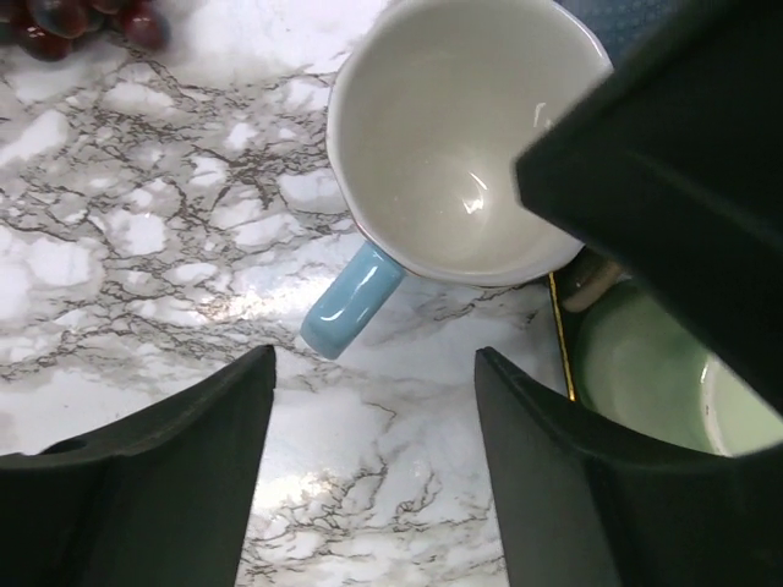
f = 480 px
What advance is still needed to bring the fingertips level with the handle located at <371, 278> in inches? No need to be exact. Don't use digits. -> One inch
